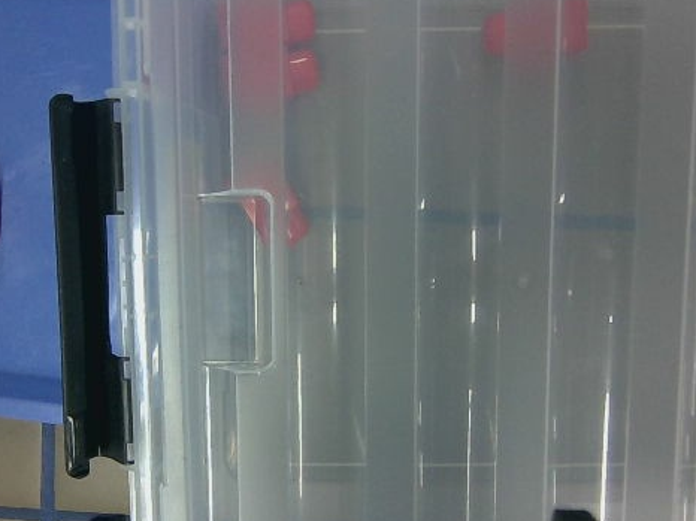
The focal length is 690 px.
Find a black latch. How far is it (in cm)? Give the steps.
Position in the image: (91, 291)
Edges: (84, 102), (99, 456)
Span in pixels = sqrt((99 - 84)**2 + (456 - 102)**2) = 354 px
Physical span ~ 16.6 cm
Distance from the camera = focal length * physical span / span in pixels = 690 * 16.6 / 354 = 32.4 cm
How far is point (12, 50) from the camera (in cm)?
47.7
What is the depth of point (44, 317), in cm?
49.8
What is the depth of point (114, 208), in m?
0.32
